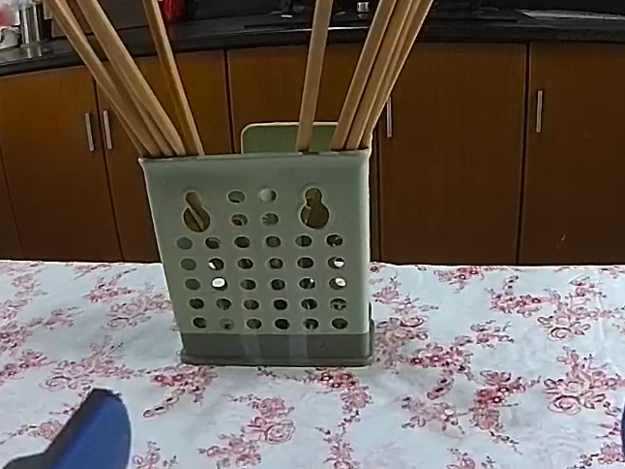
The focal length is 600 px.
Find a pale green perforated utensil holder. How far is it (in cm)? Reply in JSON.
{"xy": [264, 230], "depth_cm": 33.3}
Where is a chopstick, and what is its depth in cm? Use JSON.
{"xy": [323, 11], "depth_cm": 25.5}
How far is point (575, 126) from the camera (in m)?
1.45
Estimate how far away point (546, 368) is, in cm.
36.2
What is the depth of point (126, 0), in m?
1.79
